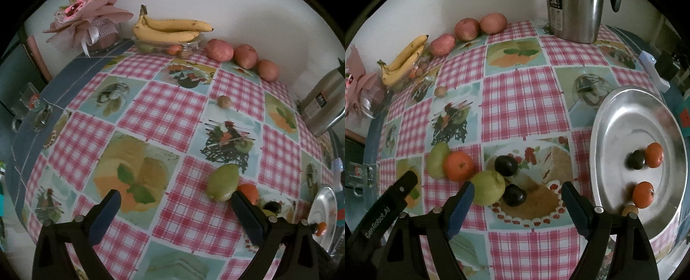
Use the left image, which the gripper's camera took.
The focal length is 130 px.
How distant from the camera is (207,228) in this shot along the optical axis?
155mm

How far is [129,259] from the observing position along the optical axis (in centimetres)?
13.1

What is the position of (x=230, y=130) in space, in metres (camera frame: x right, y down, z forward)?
(0.095, -0.037, 0.212)

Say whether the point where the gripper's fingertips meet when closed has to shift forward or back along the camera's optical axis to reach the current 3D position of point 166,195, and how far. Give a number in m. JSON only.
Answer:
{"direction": "forward", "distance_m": 0.041}

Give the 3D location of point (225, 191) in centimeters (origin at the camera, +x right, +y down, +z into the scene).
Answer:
(6.0, 4.7, 14.3)

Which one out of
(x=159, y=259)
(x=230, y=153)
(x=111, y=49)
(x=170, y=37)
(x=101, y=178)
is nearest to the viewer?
(x=159, y=259)

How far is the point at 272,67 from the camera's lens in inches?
9.45

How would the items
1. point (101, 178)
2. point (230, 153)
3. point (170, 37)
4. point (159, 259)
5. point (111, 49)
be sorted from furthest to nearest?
1. point (111, 49)
2. point (170, 37)
3. point (230, 153)
4. point (101, 178)
5. point (159, 259)

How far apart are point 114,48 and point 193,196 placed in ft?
1.702

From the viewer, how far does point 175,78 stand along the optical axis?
253mm

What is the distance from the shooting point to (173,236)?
0.491 ft

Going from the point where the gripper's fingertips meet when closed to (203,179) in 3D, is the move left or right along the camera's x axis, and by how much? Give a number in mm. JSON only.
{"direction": "right", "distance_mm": 41}

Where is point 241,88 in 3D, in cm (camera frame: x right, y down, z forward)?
(15.5, -14.7, 25.3)

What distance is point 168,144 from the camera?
19.8 centimetres

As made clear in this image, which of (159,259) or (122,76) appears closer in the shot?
(159,259)

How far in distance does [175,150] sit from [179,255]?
15.3cm

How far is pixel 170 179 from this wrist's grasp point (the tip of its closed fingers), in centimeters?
5.0

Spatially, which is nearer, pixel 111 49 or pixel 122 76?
pixel 122 76

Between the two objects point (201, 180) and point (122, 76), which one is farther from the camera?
point (122, 76)

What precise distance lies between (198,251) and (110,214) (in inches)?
5.34

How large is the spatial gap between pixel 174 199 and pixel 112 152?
11.7 centimetres

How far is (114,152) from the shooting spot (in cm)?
19.1

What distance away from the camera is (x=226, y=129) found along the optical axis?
0.696 feet

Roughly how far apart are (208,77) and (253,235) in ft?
0.981

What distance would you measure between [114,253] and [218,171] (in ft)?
0.612

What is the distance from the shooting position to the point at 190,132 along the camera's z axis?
0.208m

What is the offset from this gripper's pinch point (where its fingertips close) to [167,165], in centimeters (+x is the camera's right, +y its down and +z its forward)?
(-1.0, -1.5, 5.6)
